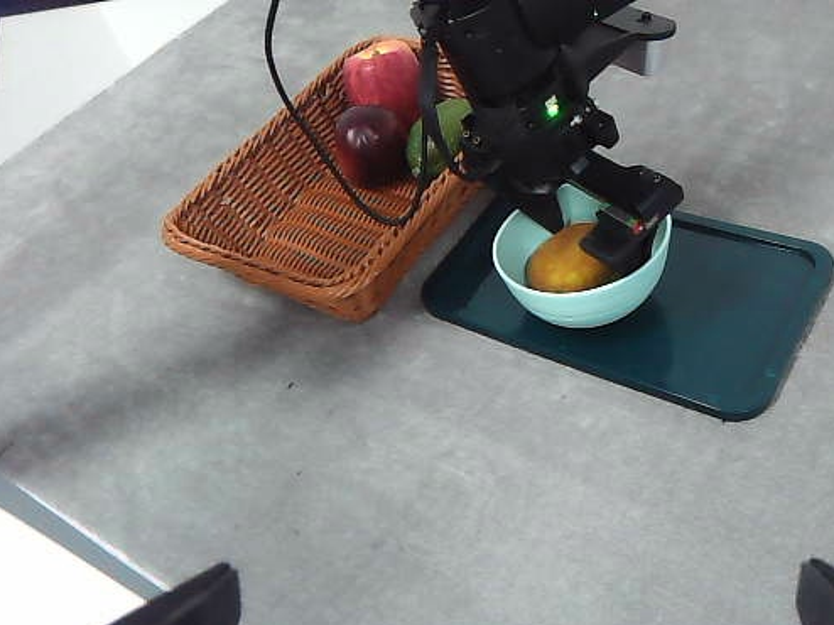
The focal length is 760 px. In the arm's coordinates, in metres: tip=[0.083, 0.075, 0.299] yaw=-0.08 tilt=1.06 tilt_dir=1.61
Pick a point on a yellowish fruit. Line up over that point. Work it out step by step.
Yellowish fruit: pixel (564, 260)
Spot straight below the gripper: below the image
Error right in the image ≈ -0.014 m
Error up in the image ≈ 0.341 m
Image right, in the arm's axes = (cos(yaw), sin(yaw)) = (cos(-0.08), sin(-0.08)) = (0.997, -0.080)
Image up, in the arm's axes = (-sin(yaw), cos(yaw)) = (0.080, 0.997)
Move = error right * image right + error up * image up = -0.014 * (0.997, -0.080) + 0.341 * (0.080, 0.997) = (0.013, 0.341) m
Goal = tip + move = (0.083, 0.075) + (0.013, 0.341) = (0.096, 0.416) m
Length of the move = sqrt(0.013^2 + 0.341^2) = 0.341 m
Lined up before moving (within 0.02 m)? 0.341 >= 0.02, so no
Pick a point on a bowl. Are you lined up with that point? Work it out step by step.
Bowl: pixel (598, 304)
Spot straight below the gripper: below the image
Error right in the image ≈ 0.006 m
Error up in the image ≈ 0.298 m
Image right, in the arm's axes = (cos(yaw), sin(yaw)) = (cos(-0.08), sin(-0.08)) = (0.997, -0.080)
Image up, in the arm's axes = (-sin(yaw), cos(yaw)) = (0.080, 0.997)
Move = error right * image right + error up * image up = 0.006 * (0.997, -0.080) + 0.298 * (0.080, 0.997) = (0.030, 0.297) m
Goal = tip + move = (0.083, 0.075) + (0.030, 0.297) = (0.113, 0.372) m
Length of the move = sqrt(0.030^2 + 0.297^2) = 0.299 m
Lined up (within 0.02 m)? 0.299 >= 0.02, so no
